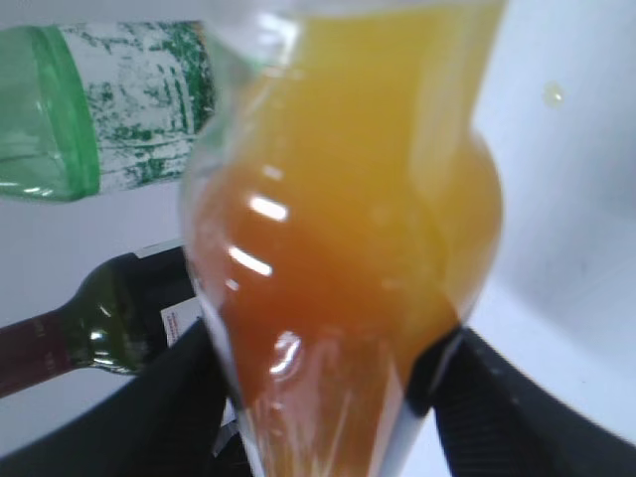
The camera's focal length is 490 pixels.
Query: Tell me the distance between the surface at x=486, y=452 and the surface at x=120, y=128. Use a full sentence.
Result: In the real scene, the surface at x=486, y=452 and the surface at x=120, y=128 are separated by 137 millimeters, point to point.
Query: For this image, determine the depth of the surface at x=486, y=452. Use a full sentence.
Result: By my estimate, the surface at x=486, y=452 is 85 millimeters from the camera.
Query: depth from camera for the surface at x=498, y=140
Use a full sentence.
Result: The camera sees the surface at x=498, y=140 at a depth of 210 millimeters.
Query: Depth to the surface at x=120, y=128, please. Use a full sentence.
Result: The estimated depth of the surface at x=120, y=128 from the camera is 158 millimeters.
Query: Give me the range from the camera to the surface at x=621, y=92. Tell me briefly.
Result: The surface at x=621, y=92 sits 167 millimeters from the camera.
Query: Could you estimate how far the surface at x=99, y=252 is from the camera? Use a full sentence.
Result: The surface at x=99, y=252 appears at a camera distance of 399 millimeters.
